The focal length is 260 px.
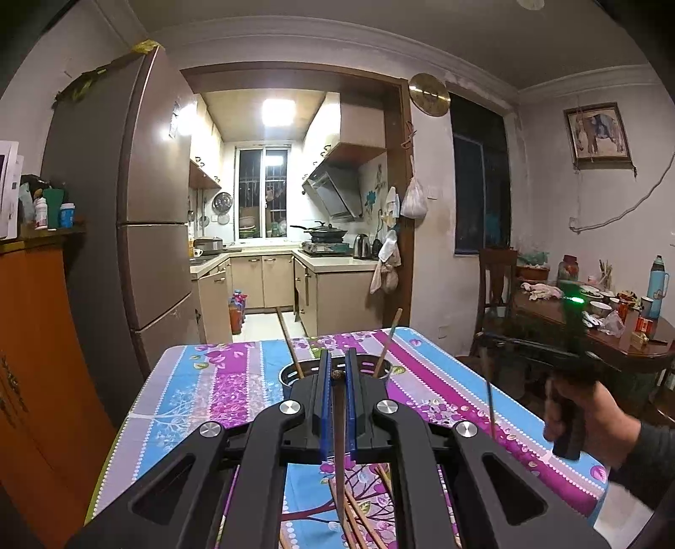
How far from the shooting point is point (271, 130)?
109.97 inches

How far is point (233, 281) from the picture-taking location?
119.47 inches

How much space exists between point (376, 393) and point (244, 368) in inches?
22.24

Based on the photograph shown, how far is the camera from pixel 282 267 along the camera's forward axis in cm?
312.9

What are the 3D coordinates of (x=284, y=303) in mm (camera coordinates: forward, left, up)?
(3255, 661, -192)

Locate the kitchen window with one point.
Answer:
[264, 192]

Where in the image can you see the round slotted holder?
[291,376]

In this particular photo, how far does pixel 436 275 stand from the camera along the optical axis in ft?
5.58

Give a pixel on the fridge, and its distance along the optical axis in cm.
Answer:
(144, 203), 68.7 cm

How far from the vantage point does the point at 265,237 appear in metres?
3.56

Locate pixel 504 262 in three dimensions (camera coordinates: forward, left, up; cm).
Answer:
(178.7, -136.1, 20.2)

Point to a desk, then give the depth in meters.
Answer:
(203, 406), 0.425 meters

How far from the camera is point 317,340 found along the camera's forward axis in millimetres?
756

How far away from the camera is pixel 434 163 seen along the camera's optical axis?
152.6 centimetres

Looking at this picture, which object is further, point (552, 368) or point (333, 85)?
point (333, 85)

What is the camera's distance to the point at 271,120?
2478 mm

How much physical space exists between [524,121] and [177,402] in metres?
3.08

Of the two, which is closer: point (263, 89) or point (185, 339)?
point (185, 339)

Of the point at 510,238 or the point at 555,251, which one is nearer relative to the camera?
the point at 555,251

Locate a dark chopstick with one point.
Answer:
(338, 448)

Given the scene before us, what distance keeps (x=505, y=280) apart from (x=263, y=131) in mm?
3176

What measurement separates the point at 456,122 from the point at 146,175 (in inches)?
81.04
